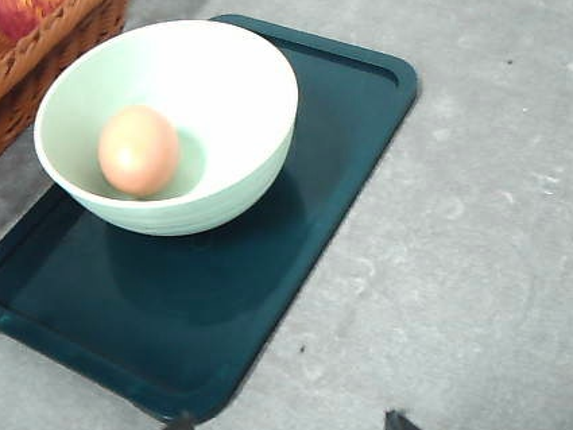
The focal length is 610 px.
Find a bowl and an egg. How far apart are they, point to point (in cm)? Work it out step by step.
Bowl: at (225, 86), depth ≈ 33.9 cm
Egg: at (138, 143), depth ≈ 31.3 cm
Difference in the image plane ≈ 5.7 cm
Depth difference = 33.9 - 31.3 = 2.6 cm
Straight-line distance = sqrt(difference in the image plane^2 + depth difference^2) = sqrt(5.7^2 + 2.6^2) = 6.3 cm
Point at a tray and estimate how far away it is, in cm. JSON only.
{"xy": [165, 318], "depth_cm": 31.1}
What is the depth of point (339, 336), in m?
0.303
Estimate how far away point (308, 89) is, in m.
0.392
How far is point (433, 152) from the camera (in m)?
0.359
